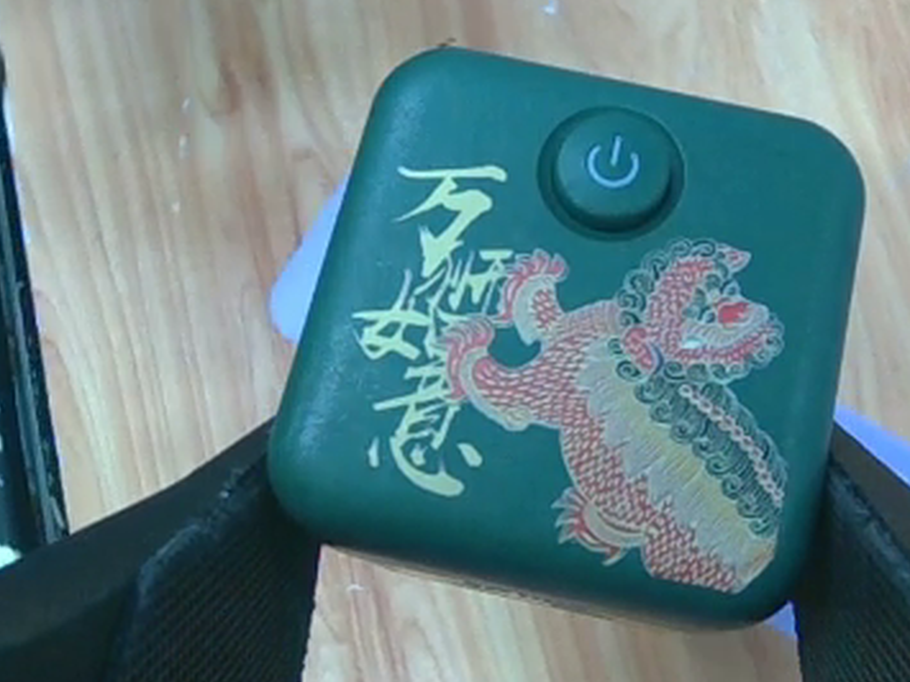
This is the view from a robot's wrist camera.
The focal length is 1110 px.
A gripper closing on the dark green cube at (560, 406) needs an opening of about 54 millimeters.
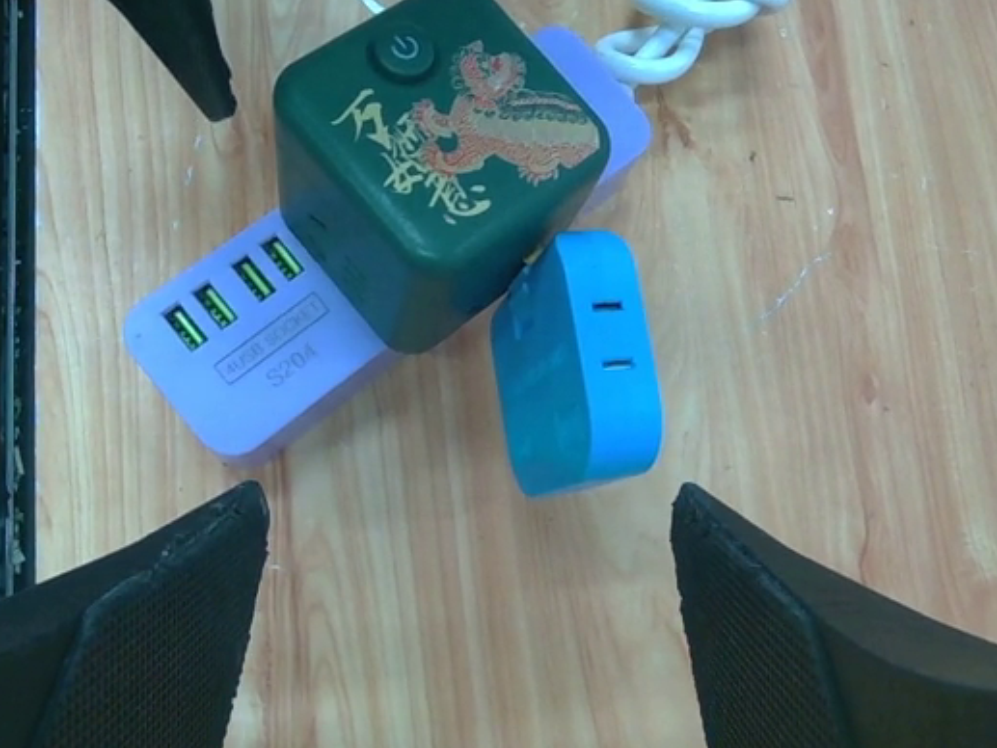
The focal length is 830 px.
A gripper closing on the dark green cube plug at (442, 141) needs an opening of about 71 millimeters.
